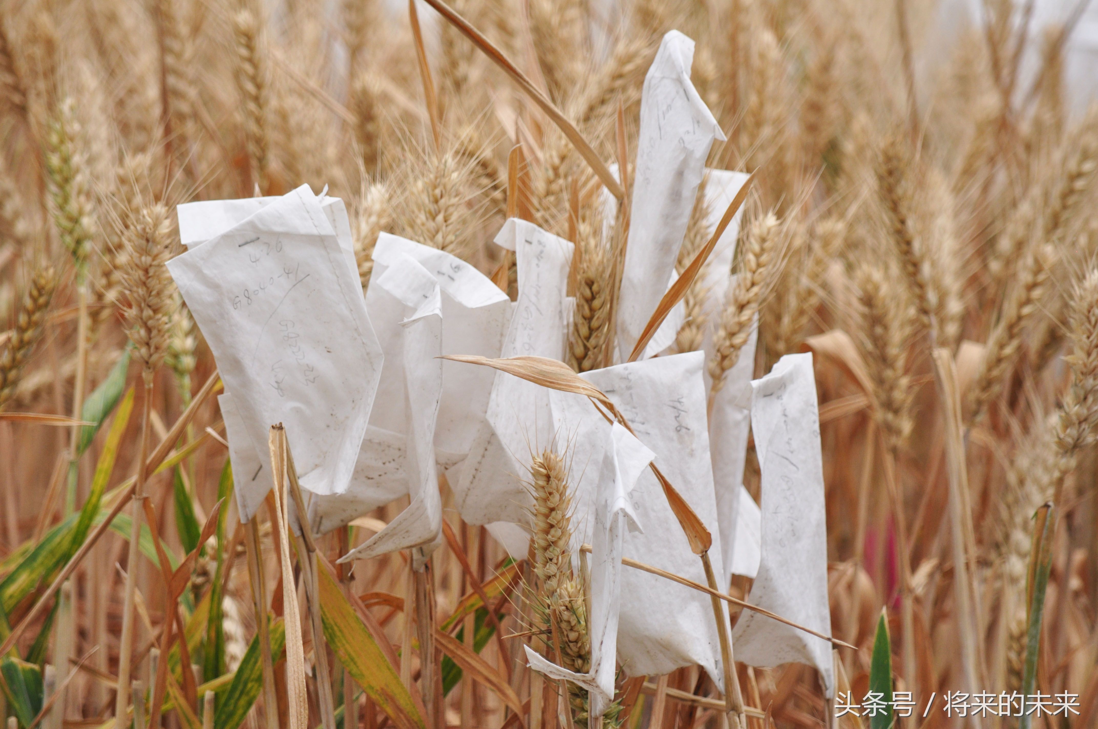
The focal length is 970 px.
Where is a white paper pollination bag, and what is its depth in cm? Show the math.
Position in the image: (788, 525)
Opposite edges: (788, 357), (788, 660)
Apparent size = 660 − 357 = 303 px
True size ≈ 13.7 cm
Distance = focal length × true size / apparent size = 970 × 13.7 / 303 = 43.9 cm
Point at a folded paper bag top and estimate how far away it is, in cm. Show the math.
Position in the image: (663, 179)
Opposite edges: (627, 357), (686, 37)
Apparent size = √((686 − 627)² + (357 − 37)²) = 325 px
True size ≈ 14.3 cm
Distance = focal length × true size / apparent size = 970 × 14.3 / 325 = 42.7 cm
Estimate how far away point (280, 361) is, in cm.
39.4
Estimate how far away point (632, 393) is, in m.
0.401
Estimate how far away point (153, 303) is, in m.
0.433
